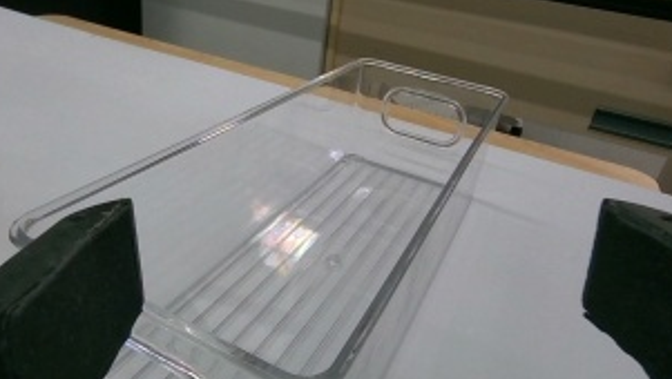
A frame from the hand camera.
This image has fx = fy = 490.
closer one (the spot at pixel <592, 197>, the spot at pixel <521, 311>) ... the spot at pixel <521, 311>
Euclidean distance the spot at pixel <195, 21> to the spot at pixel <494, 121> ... 1676 millimetres
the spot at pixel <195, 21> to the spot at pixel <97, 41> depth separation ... 1182 millimetres
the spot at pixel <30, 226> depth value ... 122 millimetres
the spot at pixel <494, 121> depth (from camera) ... 259 millimetres
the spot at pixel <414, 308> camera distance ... 214 millimetres
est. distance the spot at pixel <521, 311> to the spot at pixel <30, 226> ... 213 millimetres
